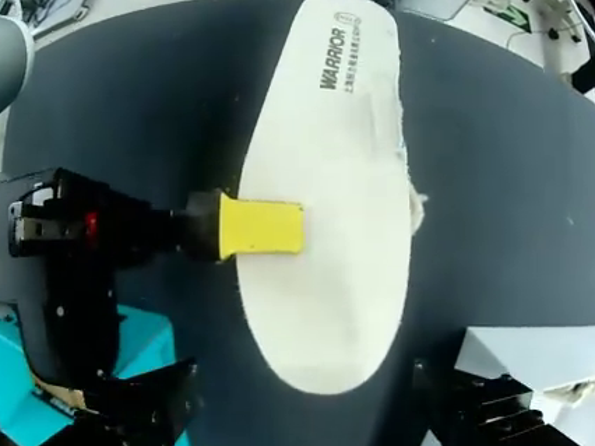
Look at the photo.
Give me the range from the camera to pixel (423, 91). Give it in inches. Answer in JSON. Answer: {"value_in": 11.2}
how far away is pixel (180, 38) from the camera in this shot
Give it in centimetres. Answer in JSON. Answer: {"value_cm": 29.2}
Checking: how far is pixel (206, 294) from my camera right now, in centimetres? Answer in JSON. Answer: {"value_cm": 32.7}
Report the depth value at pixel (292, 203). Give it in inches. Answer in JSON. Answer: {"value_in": 5.2}
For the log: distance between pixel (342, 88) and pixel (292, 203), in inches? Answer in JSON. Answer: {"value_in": 2.8}
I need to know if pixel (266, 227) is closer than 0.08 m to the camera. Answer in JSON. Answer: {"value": false}
